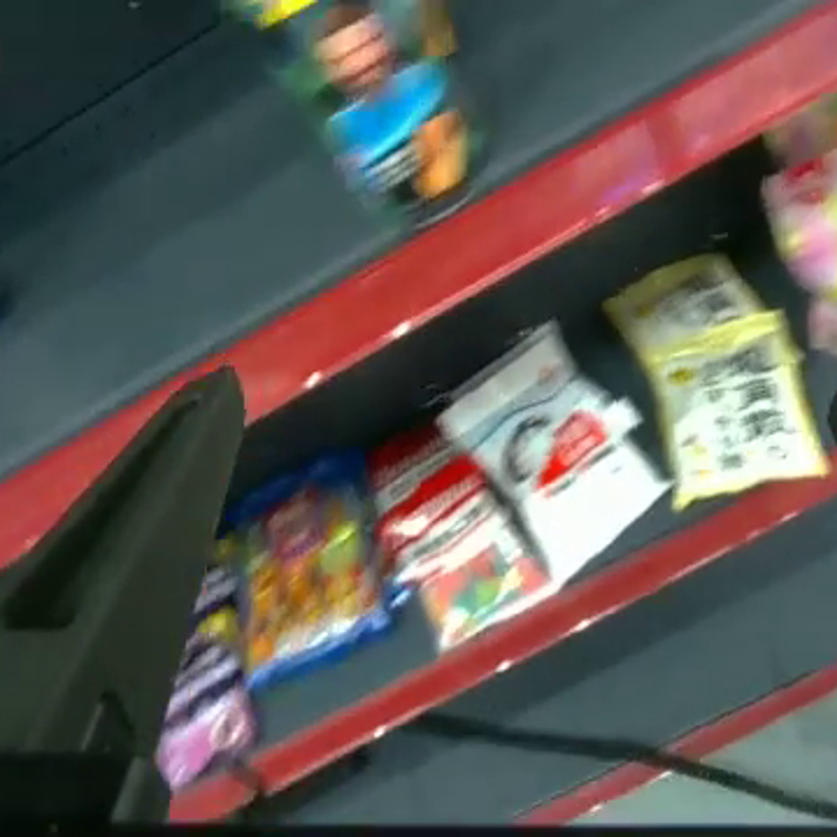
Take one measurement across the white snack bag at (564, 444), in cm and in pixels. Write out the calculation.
Physical span ≈ 15.1 cm
Opposite edges: (502, 492), (622, 401)
Apparent span = sqrt((622 - 502)^2 + (492 - 401)^2) = 151 px
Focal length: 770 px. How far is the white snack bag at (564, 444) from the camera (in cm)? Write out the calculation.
Depth = focal length * physical span / apparent span = 770 * 15.1 / 151 = 77.0 cm
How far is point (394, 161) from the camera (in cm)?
36.5
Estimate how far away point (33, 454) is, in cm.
42.0
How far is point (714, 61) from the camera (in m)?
0.374
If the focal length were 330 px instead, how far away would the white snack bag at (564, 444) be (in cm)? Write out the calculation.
Depth = focal length * physical span / apparent span = 330 * 15.1 / 151 = 33.0 cm
